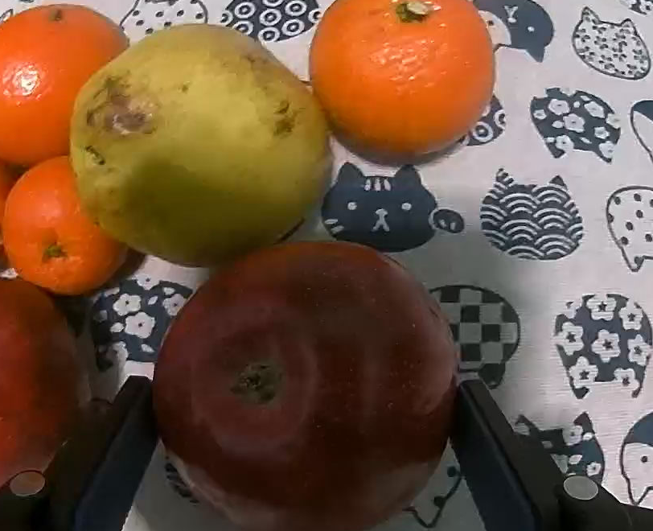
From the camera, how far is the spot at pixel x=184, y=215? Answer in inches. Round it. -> roughly 4 inches
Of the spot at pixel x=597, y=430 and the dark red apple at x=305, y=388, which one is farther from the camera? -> the spot at pixel x=597, y=430
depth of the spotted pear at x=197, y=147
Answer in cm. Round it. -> roughly 11 centimetres
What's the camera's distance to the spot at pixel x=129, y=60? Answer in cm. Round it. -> roughly 10 centimetres
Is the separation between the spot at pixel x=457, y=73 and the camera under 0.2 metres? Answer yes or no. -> yes
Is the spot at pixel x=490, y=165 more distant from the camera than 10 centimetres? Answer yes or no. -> yes
